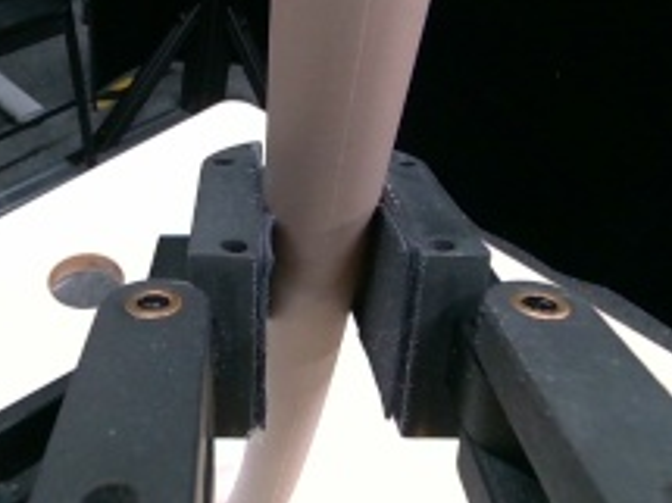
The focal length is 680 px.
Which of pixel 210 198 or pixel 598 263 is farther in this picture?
pixel 598 263

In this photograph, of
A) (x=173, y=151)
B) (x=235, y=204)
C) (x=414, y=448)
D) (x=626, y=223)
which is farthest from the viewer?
(x=626, y=223)

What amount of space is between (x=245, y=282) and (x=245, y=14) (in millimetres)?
1568

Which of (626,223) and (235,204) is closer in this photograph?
(235,204)

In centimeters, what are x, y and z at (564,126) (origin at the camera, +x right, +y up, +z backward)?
(42.4, 23.7, -131.4)

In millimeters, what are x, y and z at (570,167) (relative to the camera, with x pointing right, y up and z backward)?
(446, 165, -1351)

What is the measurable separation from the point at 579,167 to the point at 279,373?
1.321 meters

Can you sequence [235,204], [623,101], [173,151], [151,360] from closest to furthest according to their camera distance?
1. [151,360]
2. [235,204]
3. [173,151]
4. [623,101]

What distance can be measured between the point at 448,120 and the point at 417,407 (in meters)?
1.424

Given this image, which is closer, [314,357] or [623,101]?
[314,357]

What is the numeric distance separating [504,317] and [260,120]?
1.842ft

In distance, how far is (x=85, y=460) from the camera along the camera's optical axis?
0.054 meters

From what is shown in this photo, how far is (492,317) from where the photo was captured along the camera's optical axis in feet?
0.256

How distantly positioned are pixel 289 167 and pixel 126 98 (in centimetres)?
147.1

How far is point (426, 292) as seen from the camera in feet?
0.278

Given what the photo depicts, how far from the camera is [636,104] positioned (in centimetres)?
120.8

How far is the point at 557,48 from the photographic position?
1.239 metres

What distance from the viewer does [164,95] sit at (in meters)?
1.686

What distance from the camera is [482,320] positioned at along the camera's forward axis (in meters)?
0.080

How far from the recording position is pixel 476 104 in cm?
140.5

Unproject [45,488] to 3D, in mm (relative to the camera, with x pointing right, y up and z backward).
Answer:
(-22, -18, -51)

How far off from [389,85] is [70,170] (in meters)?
1.476

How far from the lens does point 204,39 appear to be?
1.491m
